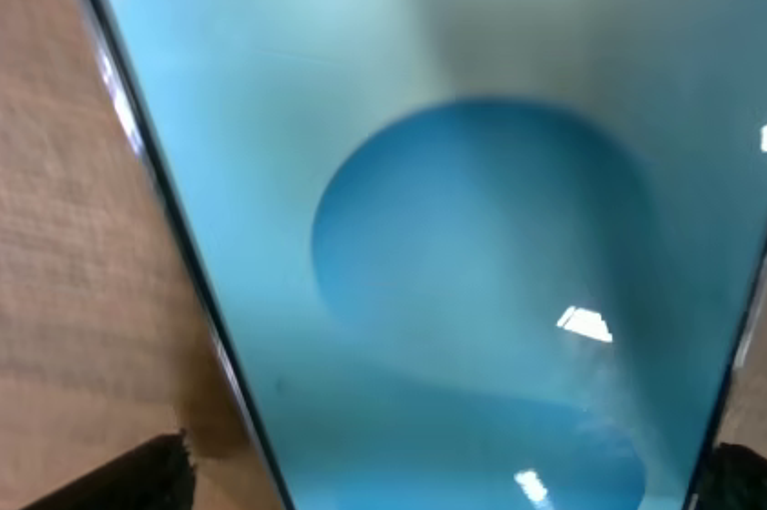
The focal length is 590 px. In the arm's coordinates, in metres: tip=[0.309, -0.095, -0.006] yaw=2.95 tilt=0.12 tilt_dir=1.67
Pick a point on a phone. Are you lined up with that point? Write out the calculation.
Phone: pixel (474, 126)
Where the gripper would land: (449, 451)
Gap right in the picture ≈ 0.003 m
Gap up in the picture ≈ 0.057 m
Picture right, in the arm's axes = (cos(yaw), sin(yaw)) = (cos(2.95), sin(2.95)) = (-0.982, 0.190)
Picture up, in the arm's axes = (-sin(yaw), cos(yaw)) = (-0.190, -0.982)
Move = gap right · picture right + gap up · picture up = 0.003 · (-0.982, 0.190) + 0.057 · (-0.190, -0.982) = (-0.014, -0.055) m
Target = tip + move = (0.309, -0.095) + (-0.014, -0.055) = (0.295, -0.150) m
Length of the move = √((-0.014)² + (-0.055)²) = 0.057 m
Lined up (within 0.02 m)? 0.057 ≥ 0.02, so no
